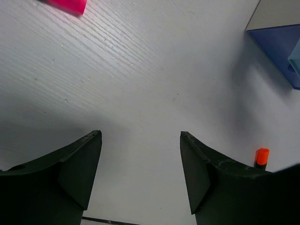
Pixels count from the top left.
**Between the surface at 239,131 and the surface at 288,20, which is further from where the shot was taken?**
surface at 239,131

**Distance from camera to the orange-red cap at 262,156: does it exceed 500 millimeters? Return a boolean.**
False

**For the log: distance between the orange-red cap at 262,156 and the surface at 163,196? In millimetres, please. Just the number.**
257

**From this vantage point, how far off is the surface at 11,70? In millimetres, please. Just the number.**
169

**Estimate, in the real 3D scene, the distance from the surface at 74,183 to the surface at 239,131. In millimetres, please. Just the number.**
345

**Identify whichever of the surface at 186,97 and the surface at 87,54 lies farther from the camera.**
surface at 186,97

